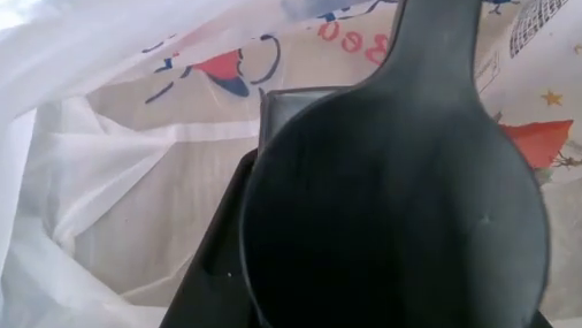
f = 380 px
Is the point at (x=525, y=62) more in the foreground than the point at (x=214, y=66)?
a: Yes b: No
a
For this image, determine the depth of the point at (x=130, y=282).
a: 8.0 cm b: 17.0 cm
b
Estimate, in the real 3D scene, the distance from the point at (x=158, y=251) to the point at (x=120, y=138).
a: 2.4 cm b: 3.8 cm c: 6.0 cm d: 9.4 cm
c
